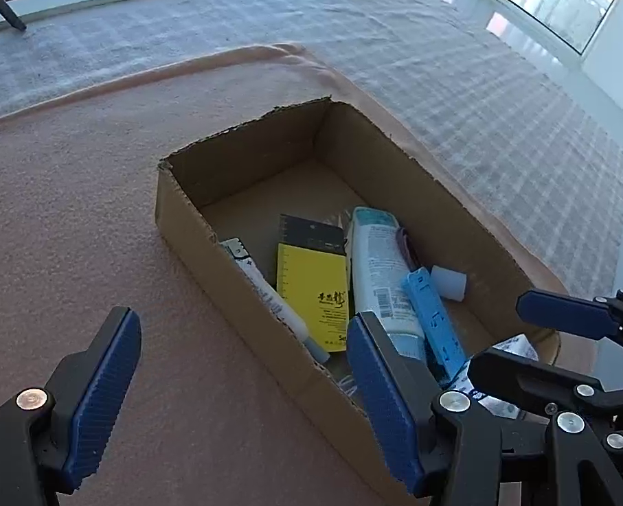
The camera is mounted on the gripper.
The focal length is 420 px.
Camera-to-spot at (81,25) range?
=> around 389 mm
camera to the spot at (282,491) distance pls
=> around 214 mm
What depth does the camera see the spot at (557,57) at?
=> around 1056 mm
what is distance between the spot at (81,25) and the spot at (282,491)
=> around 508 mm
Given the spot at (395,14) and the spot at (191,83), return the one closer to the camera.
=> the spot at (191,83)
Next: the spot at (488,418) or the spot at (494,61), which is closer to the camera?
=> the spot at (488,418)
